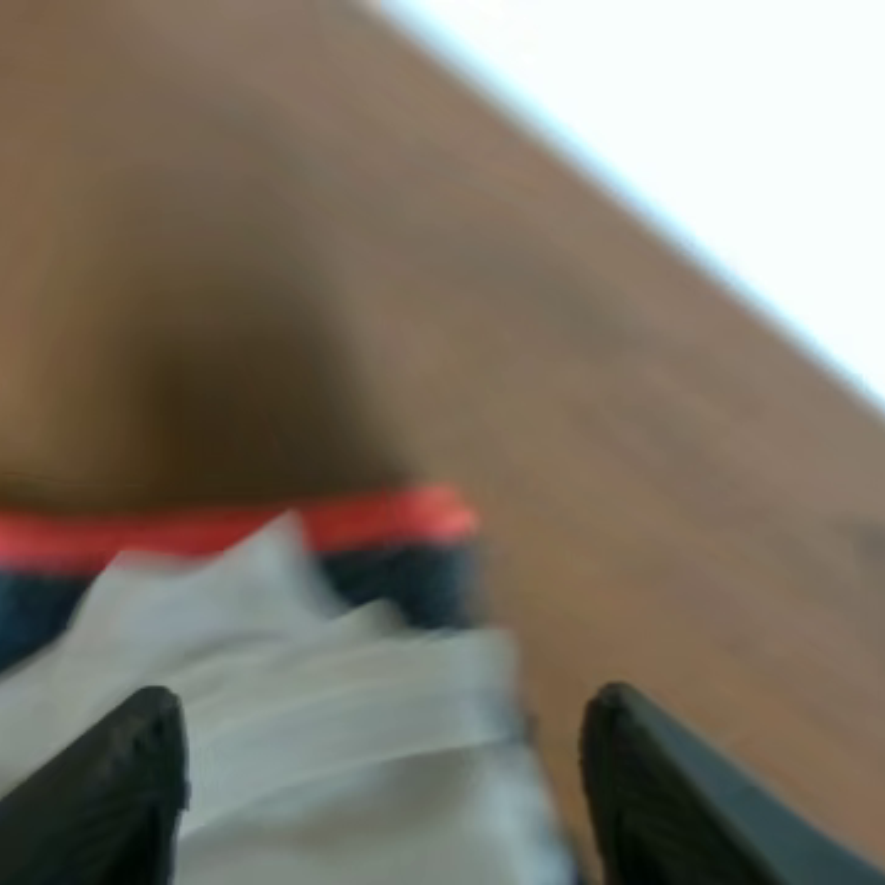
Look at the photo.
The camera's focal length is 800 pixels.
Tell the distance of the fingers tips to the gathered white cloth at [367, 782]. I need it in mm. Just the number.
129
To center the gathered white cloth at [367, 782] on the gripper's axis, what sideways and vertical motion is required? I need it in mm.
left by 4, down by 102
